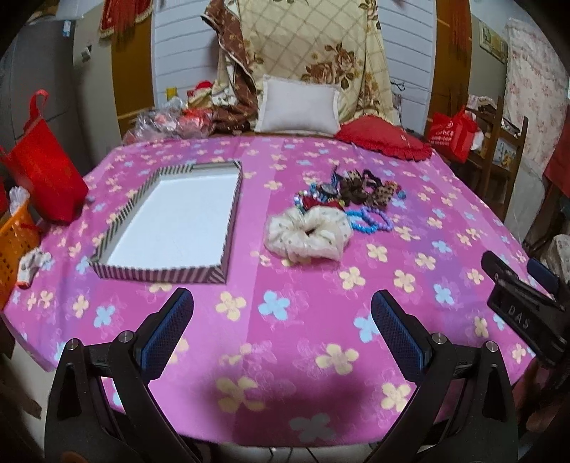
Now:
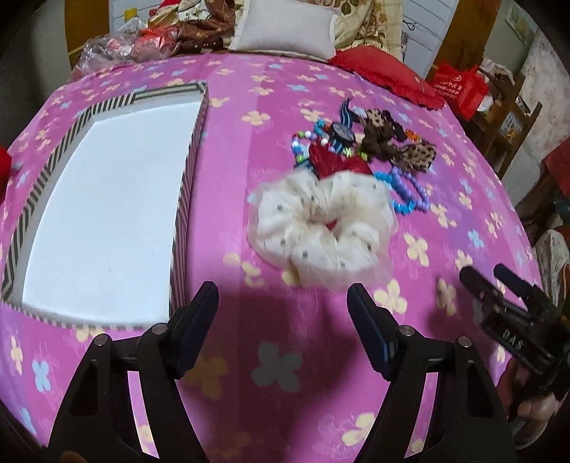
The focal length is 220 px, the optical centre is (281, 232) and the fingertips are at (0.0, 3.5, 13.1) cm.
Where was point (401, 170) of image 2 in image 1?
[370, 208]
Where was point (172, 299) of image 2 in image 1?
[221, 266]
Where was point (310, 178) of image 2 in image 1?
[297, 211]
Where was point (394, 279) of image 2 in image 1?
[355, 267]
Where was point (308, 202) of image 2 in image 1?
[295, 222]
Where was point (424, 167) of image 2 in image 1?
[385, 202]
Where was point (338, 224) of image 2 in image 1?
[313, 232]
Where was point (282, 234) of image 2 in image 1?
[281, 236]
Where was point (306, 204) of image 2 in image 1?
[294, 223]
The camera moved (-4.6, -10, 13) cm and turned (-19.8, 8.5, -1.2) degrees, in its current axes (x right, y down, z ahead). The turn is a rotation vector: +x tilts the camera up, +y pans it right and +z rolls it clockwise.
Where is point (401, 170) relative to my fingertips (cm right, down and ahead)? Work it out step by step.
In image 1: (370, 208)
Lens distortion: too large to triangulate
Depth: about 26.2 cm
Right of the camera: about 16.5 cm
Down from the camera: about -8.6 cm
From the fingertips = (right, down, depth) - fingertips = (16.5, -8.6, 26.2) - (0.0, 3.5, 13.1) = (16.5, -12.1, 13.1) cm
Between the fingers? no
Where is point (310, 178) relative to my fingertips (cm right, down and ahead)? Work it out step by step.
In image 1: (297, 211)
Lens distortion: small
Without the rotation = (297, 211) rotated by (19.8, -8.5, 1.2) degrees = (265, 128)
Parallax in y = 128 - 178 = -50 px
Pixels from centre = 128 - 232 = -104 px
Depth = (focal length * move down - pixels from centre * move ahead) / parallax = (220 * (-10) - (-104) * 13) / (-50) = (-2200 - (-1352)) / (-50) = -848 / (-50) = 17.0 cm
Right of the camera = (x - centre x) * depth / focal length = (310 - 281) * 17.0 / 220 = 2.2 cm
Down from the camera = (y - centre y) * depth / focal length = (178 - 232) * 17.0 / 220 = -4.2 cm
From the fingertips = (right, down, depth) - fingertips = (2.2, -4.2, 17.0) - (0.0, 3.5, 13.1) = (2.2, -7.7, 3.9) cm
Between the fingers? no
